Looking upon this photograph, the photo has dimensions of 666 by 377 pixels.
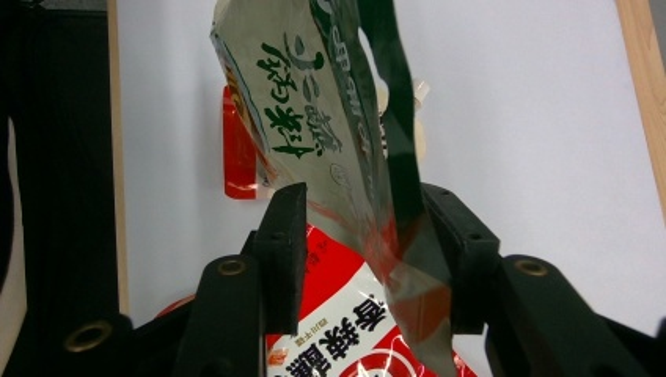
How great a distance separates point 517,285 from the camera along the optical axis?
6.3 cm

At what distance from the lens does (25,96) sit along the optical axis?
1.004 ft

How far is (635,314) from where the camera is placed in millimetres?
322

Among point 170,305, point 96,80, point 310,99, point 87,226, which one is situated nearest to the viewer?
point 310,99

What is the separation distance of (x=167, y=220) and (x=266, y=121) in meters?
0.14

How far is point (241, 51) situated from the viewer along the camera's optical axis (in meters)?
0.13

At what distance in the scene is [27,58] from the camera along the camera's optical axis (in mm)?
313

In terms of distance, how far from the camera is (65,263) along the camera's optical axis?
0.983 feet

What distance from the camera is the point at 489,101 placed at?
0.32 meters

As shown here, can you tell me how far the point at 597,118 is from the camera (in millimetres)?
349

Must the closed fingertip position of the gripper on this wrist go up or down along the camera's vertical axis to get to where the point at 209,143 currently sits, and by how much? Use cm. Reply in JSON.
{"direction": "up", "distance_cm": 3.9}

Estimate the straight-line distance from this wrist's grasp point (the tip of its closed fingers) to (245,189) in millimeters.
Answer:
146

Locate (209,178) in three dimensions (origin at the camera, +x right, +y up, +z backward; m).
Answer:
(-0.089, 0.007, -0.248)

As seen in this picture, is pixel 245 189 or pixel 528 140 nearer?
pixel 245 189

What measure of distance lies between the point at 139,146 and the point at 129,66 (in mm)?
61

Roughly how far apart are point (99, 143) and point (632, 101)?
547mm

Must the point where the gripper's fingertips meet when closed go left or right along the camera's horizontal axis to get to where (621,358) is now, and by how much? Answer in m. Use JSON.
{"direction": "right", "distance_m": 0.032}

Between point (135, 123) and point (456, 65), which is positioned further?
point (456, 65)

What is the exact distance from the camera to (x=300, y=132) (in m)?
0.13

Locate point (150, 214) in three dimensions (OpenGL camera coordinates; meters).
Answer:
(-0.126, -0.018, -0.235)

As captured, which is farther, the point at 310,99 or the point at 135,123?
the point at 135,123

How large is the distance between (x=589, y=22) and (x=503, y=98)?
0.511 feet

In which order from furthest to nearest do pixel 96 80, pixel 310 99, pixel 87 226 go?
pixel 96 80
pixel 87 226
pixel 310 99

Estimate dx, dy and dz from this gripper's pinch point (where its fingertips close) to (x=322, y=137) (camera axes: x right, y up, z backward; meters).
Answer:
(-0.012, 0.025, -0.009)

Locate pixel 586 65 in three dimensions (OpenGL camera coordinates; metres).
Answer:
(0.268, 0.130, -0.357)

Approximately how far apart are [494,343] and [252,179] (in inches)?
7.74

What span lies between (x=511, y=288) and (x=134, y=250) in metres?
0.24
